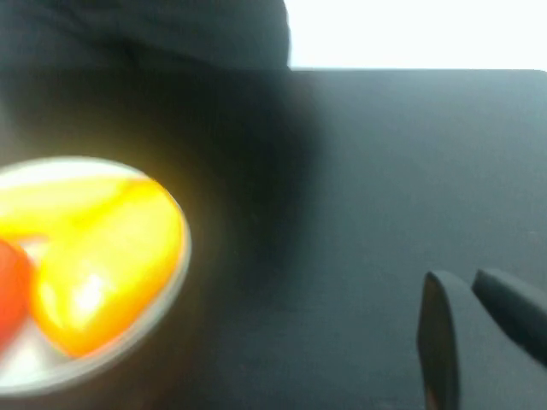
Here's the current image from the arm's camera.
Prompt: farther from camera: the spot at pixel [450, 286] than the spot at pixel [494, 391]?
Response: yes

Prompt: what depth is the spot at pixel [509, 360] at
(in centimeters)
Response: 7.9 centimetres

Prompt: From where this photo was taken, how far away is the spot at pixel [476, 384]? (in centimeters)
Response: 7.2 centimetres

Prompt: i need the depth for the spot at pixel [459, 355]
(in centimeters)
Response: 8.3 centimetres

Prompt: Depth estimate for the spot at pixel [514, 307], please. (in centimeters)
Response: 9.7 centimetres

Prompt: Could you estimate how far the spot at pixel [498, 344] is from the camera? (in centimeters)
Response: 8.4 centimetres

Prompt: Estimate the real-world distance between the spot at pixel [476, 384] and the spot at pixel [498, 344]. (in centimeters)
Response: 1.5 centimetres

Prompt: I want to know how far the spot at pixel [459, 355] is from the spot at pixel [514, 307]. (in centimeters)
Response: 2.1 centimetres

